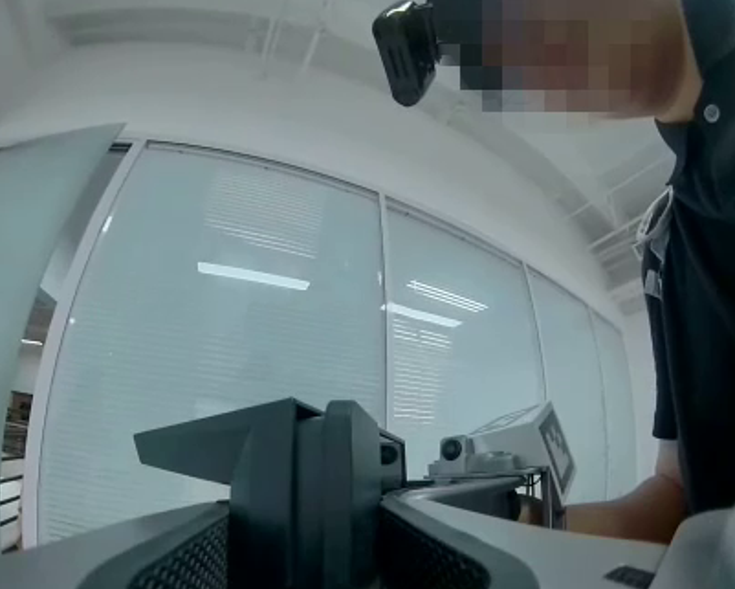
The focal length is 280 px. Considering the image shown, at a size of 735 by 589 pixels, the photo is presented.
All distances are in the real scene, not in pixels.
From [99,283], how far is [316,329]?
0.730 metres

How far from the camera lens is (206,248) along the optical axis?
854 mm

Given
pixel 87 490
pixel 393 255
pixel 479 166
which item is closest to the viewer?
pixel 87 490

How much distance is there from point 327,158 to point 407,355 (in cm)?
97.1

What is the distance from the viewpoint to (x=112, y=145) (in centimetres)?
85.5

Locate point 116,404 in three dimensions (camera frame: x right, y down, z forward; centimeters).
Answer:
(-68.5, 27.1, 52.0)

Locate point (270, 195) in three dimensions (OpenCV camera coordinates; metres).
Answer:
(-0.371, -0.411, 1.076)

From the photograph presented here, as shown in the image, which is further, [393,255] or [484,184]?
[484,184]

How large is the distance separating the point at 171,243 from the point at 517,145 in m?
2.651

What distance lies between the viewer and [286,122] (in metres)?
1.320

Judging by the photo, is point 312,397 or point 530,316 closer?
point 312,397

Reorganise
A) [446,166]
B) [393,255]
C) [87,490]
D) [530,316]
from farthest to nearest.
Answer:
[446,166], [530,316], [393,255], [87,490]

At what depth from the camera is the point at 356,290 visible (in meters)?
1.059

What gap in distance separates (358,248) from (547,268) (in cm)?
155.4

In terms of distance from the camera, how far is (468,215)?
1661 mm

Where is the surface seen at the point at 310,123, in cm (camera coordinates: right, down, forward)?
(-25.7, -90.3, 139.1)

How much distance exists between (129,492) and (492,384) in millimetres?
1451

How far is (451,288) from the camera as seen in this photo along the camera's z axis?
1329 millimetres

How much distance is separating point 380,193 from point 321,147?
0.362m

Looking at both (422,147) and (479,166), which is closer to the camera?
(422,147)

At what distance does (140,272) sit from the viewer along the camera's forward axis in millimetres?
710

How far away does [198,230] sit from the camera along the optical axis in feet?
2.852

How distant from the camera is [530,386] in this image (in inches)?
54.14
